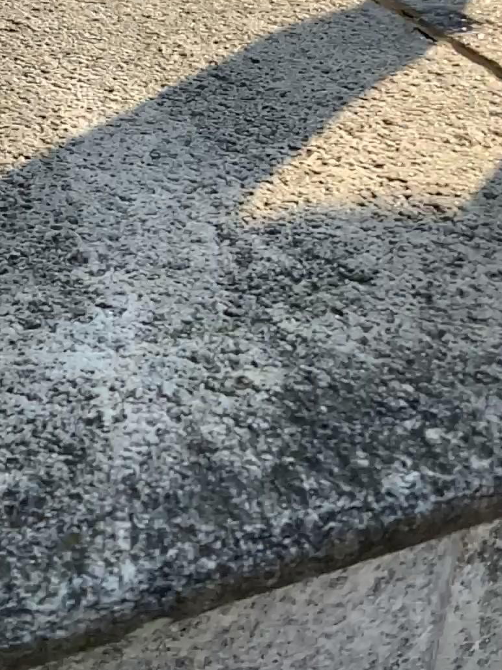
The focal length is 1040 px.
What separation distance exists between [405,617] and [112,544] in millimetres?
348

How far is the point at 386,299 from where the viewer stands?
57 centimetres

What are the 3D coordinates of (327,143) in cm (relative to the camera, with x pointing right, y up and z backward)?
(5, 13, -70)

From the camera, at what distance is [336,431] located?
0.49m

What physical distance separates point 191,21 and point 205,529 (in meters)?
0.55

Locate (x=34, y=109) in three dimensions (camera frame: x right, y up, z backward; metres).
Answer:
(-0.16, 0.16, -0.73)

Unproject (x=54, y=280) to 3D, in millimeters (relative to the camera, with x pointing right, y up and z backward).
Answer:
(-109, 30, -570)

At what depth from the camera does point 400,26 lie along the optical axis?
88 centimetres

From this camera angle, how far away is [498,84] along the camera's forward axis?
2.58 ft

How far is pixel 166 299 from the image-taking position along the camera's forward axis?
0.56 meters

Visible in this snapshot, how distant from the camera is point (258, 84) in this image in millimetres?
769

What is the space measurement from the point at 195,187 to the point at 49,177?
10 centimetres

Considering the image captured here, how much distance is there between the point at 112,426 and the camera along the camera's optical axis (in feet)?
1.59

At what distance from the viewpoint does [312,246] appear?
0.60 m

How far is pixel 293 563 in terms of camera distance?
1.49ft
